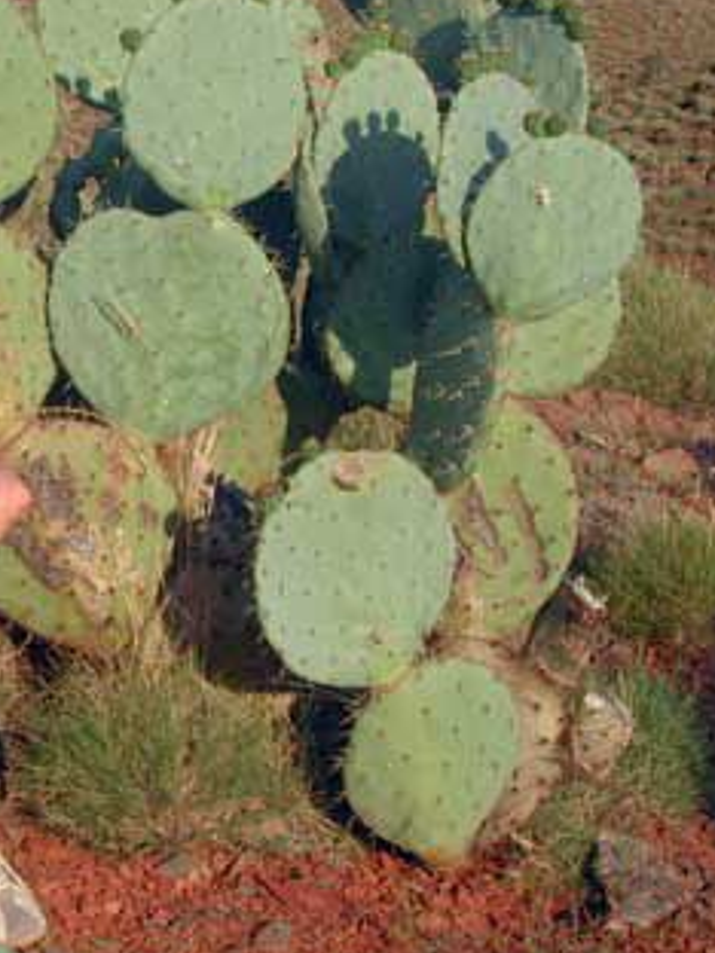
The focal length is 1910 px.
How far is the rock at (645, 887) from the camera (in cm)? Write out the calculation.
Endpoints: (593, 879), (700, 879)
Actual size ≈ 21.7 cm
Size in the image = 700 − 593 = 107 px
Depth = focal length × actual size / size in the image = 1910 × 21.7 / 107 = 387.4 cm
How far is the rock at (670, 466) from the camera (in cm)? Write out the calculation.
Endpoints: (640, 469), (699, 464)
Actual size ≈ 21.8 cm
Size in the image = √((699 − 640)² + (469 − 464)²) = 59 px
Depth = focal length × actual size / size in the image = 1910 × 21.8 / 59 = 705.7 cm
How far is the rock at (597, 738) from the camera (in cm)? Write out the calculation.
Endpoints: (599, 691), (599, 777)
Actual size ≈ 18.6 cm
Size in the image = 777 − 691 = 86 px
Depth = focal length × actual size / size in the image = 1910 × 18.6 / 86 = 413.1 cm
